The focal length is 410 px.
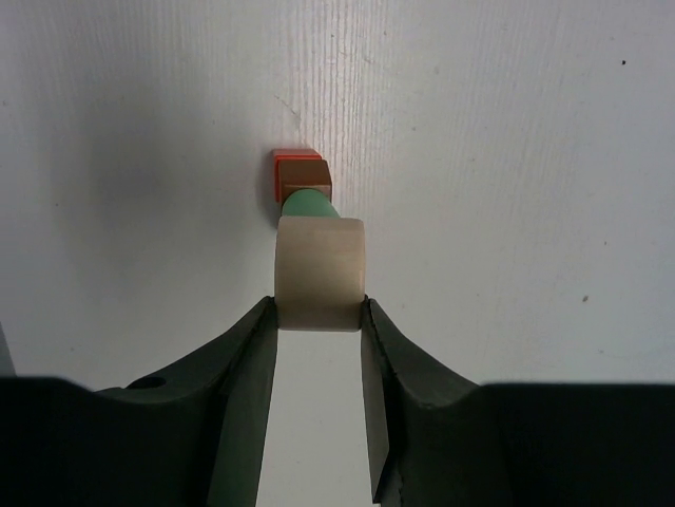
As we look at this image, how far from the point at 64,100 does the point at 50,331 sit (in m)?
0.162

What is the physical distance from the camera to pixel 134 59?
244 mm

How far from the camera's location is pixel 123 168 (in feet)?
0.871

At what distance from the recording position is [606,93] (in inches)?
12.20

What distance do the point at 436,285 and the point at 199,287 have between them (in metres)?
0.189

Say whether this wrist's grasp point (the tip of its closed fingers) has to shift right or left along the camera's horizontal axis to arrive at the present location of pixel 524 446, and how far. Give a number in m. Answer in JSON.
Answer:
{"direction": "right", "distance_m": 0.020}

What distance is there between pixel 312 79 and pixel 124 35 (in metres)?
0.113

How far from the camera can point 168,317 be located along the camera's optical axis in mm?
310

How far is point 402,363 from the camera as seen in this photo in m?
0.086

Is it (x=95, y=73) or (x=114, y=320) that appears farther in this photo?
(x=114, y=320)

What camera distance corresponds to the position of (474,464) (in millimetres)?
33

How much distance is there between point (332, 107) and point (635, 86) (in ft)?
0.772

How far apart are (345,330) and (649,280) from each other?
38.6 centimetres

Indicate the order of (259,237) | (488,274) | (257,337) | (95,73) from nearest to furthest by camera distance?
(257,337) < (95,73) < (259,237) < (488,274)

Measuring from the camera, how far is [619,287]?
387 mm

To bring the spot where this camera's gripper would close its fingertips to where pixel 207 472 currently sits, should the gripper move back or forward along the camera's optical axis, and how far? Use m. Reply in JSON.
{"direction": "back", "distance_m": 0.083}

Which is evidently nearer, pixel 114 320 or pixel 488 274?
pixel 114 320

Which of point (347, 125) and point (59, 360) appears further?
point (59, 360)

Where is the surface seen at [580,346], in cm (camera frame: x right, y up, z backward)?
(24.1, -8.6, -40.6)

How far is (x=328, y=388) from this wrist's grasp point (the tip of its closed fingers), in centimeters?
23.6

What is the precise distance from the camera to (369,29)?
262mm

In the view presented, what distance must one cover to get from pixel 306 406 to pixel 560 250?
10.29 inches

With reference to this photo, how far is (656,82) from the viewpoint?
314 mm

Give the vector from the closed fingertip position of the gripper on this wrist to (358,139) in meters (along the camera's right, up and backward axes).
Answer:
(0.020, 0.100, -0.138)

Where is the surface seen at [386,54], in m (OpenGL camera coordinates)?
(0.032, 0.135, -0.270)

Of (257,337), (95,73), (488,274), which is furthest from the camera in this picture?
(488,274)

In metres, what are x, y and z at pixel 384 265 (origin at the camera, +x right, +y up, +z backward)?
(0.037, -0.005, -0.329)
